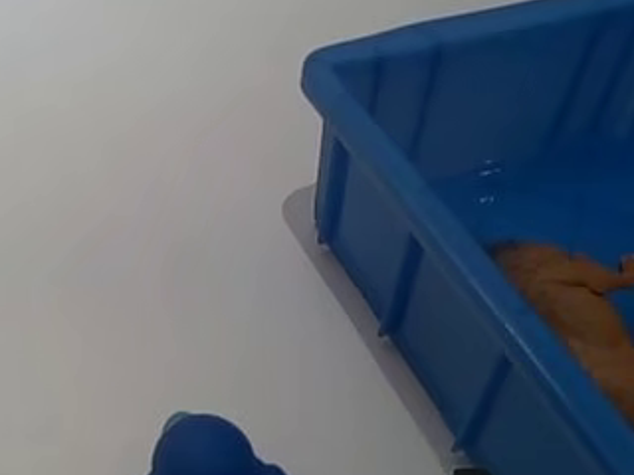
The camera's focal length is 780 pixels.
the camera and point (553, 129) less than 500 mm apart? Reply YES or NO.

YES

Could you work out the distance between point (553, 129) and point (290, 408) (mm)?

~168 mm

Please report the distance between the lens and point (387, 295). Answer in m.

~0.256 m

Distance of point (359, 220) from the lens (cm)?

~26.2 cm

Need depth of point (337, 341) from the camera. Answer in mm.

~268 mm

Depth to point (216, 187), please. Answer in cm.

~31.3 cm

